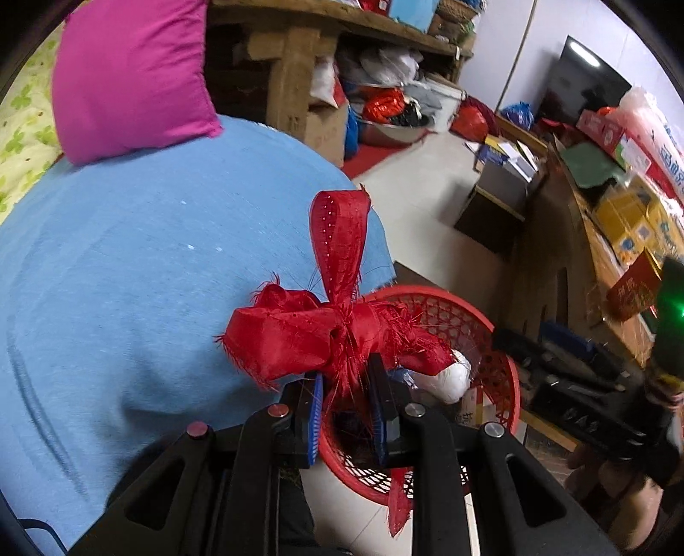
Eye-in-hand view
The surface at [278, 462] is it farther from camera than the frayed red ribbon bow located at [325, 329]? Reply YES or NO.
NO
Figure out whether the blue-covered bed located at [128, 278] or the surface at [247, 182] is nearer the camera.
The blue-covered bed located at [128, 278]
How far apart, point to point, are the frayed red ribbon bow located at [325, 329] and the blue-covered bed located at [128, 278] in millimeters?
Roughly 194mm
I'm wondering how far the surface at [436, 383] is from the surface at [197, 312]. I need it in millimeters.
Roughly 227mm
